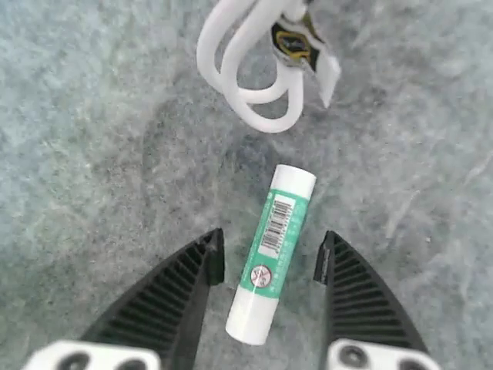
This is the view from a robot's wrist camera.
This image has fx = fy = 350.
What is the longest dimension of the glue stick? Answer: 3 inches
From where this photo was taken, how far away is the glue stick? Answer: 6 inches
